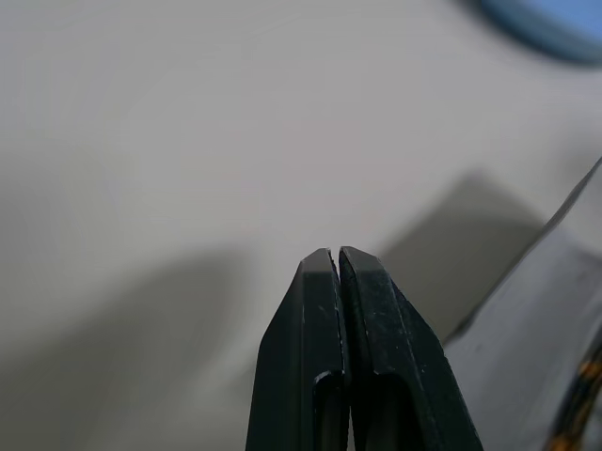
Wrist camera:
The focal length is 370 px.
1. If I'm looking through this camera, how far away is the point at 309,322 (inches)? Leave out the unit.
2.6
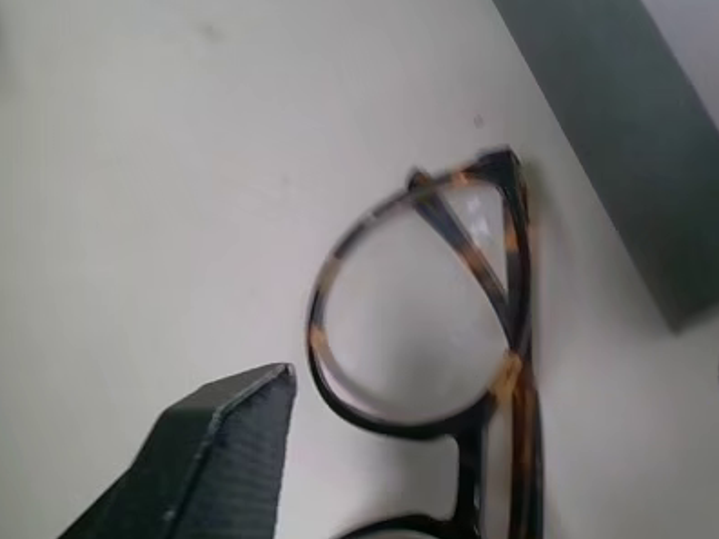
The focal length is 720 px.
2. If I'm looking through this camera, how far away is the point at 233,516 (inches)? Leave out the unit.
3.0
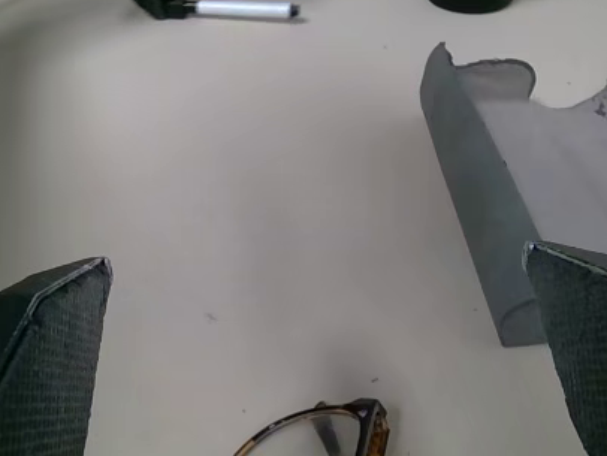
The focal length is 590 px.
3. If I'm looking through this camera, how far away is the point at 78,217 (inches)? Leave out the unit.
10.3
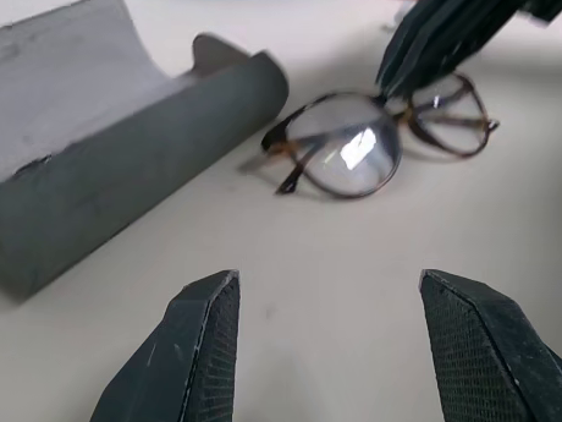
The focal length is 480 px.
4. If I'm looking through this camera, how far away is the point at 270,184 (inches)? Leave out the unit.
8.2
